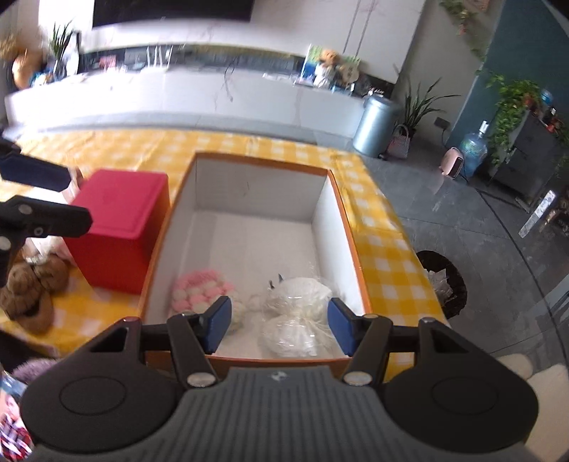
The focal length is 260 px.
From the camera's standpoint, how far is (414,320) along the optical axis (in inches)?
15.02

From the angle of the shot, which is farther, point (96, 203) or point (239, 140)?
point (239, 140)

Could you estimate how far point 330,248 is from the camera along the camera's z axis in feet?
1.224

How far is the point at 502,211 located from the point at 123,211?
265.2 centimetres

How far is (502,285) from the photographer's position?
3.703ft

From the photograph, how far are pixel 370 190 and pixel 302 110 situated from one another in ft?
4.330

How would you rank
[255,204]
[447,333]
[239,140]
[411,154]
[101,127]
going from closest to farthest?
[447,333] → [255,204] → [239,140] → [101,127] → [411,154]

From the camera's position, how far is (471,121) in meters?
1.848

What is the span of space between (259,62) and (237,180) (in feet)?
5.606

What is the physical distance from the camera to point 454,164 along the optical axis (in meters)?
1.738

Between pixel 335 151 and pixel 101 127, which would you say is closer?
pixel 335 151

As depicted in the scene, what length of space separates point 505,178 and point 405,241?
2.621m

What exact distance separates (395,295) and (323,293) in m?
0.170

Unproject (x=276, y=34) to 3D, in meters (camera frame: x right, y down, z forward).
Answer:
(-0.029, -1.430, 1.455)

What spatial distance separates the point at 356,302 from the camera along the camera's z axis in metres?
0.278

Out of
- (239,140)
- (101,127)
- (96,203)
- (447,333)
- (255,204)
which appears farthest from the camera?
(101,127)

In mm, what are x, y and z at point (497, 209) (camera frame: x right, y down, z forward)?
(1884, -267, 1747)

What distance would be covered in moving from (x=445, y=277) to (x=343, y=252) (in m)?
0.628

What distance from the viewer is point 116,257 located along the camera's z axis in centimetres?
26.0

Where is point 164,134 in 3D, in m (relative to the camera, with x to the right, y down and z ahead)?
(-0.301, -0.273, 0.606)

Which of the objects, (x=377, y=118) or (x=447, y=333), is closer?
(x=447, y=333)

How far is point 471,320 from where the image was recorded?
0.937 m

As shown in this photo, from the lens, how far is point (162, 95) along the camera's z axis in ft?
4.924
